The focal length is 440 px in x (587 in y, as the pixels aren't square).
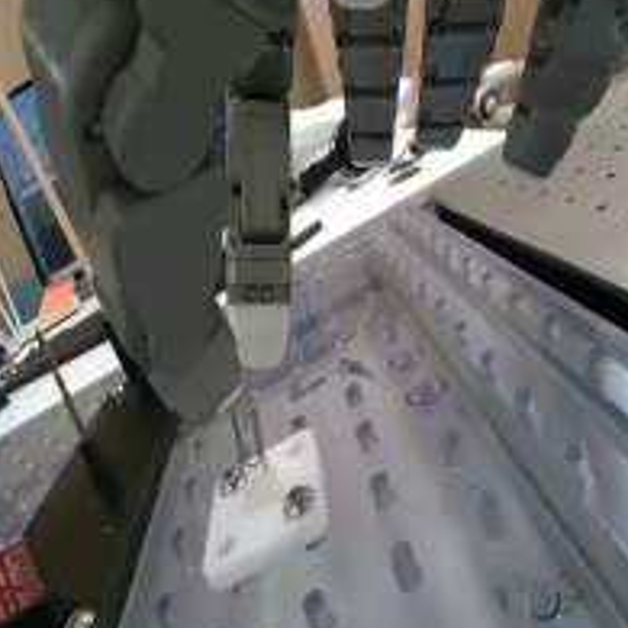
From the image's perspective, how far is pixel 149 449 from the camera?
0.699 ft

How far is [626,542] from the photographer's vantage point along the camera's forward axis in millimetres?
90

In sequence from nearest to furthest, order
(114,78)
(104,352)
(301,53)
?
(114,78) < (104,352) < (301,53)

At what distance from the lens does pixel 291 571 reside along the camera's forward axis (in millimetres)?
127

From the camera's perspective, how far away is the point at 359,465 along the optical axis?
0.148 meters

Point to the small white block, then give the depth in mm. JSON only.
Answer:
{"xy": [268, 526], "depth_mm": 135}

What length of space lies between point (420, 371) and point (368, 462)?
0.040 m

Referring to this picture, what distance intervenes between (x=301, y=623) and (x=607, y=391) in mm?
98

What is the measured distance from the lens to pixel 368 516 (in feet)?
0.424

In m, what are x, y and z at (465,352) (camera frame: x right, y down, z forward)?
(0.058, 0.011, 0.168)

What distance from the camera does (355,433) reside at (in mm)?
161

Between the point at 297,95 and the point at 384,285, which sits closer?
the point at 384,285

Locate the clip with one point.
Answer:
(259, 436)

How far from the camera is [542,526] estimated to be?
0.102 metres

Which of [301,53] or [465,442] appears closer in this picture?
[465,442]

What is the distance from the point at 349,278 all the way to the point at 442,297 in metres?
0.087

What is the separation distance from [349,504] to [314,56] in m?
2.425

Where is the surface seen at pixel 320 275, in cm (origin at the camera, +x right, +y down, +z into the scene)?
(0.5, -2.1, 31.7)

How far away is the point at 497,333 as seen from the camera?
0.167m
